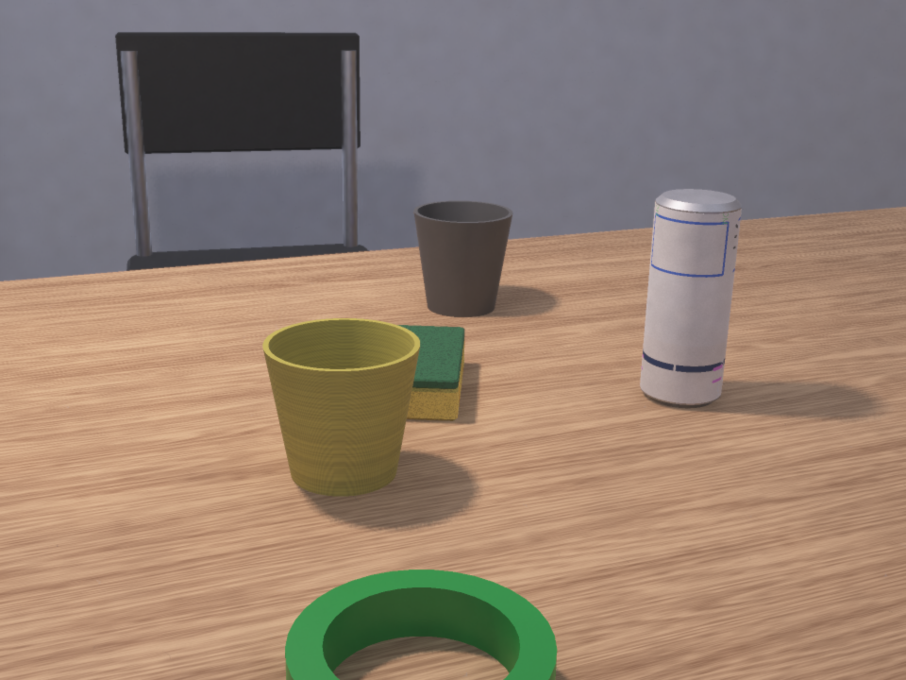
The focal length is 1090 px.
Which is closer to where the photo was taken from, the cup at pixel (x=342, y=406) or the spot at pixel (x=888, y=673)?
The spot at pixel (x=888, y=673).

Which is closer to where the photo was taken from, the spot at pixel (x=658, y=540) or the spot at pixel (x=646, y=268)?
The spot at pixel (x=658, y=540).

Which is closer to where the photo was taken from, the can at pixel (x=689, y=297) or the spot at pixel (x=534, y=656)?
The spot at pixel (x=534, y=656).

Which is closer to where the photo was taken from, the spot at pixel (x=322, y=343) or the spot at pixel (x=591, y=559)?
The spot at pixel (x=591, y=559).

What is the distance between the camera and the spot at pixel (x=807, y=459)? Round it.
63 centimetres.

